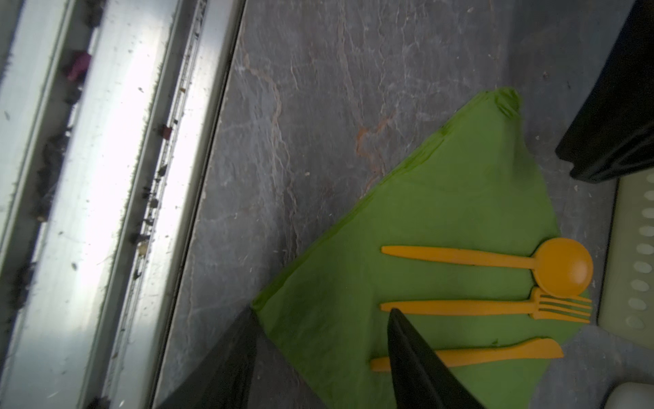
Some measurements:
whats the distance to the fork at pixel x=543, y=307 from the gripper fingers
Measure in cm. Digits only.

18.9

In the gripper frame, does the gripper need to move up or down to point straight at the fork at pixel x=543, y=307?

down

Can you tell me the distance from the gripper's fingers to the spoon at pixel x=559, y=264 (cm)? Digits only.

18.6

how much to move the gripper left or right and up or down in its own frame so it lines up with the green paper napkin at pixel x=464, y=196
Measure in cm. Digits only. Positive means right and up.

(8.9, 2.4)

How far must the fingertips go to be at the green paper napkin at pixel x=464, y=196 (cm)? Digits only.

11.1

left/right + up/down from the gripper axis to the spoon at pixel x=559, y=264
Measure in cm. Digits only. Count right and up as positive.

(17.3, -2.8)

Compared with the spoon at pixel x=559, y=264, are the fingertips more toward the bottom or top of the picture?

bottom

